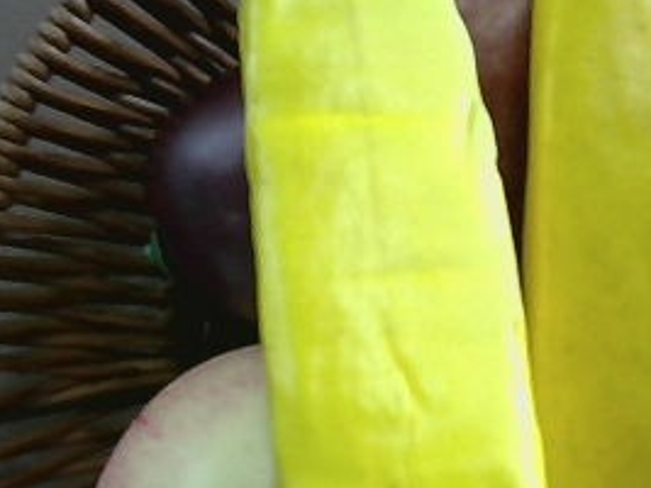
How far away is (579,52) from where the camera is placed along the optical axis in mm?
151

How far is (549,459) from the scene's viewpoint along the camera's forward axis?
151 millimetres

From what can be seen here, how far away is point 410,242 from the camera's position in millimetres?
144

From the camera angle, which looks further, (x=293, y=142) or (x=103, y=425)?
(x=103, y=425)

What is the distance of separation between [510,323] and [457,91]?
0.105 feet

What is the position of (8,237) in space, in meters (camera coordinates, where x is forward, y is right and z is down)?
(0.214, -0.060, -0.001)

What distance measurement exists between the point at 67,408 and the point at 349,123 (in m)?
0.108

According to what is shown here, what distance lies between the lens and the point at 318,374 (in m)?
0.142

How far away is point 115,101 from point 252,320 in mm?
53

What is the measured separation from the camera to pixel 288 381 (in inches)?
5.67

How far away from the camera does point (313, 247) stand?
0.146 metres

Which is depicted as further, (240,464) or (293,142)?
(240,464)

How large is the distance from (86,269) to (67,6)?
5.3 cm

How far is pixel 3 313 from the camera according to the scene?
0.220 m

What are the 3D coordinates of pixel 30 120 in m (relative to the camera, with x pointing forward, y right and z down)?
(0.209, -0.054, -0.023)

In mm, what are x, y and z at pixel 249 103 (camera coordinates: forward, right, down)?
(157, -11, -20)

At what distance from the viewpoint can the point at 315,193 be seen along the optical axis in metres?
0.148

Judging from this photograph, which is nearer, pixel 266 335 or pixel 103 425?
pixel 266 335

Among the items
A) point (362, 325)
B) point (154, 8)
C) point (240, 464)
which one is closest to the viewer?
point (362, 325)

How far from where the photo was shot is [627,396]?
0.148 meters

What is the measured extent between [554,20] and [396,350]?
0.051 m

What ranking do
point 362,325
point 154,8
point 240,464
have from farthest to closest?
point 154,8 > point 240,464 > point 362,325

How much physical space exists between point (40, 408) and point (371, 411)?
0.340ft
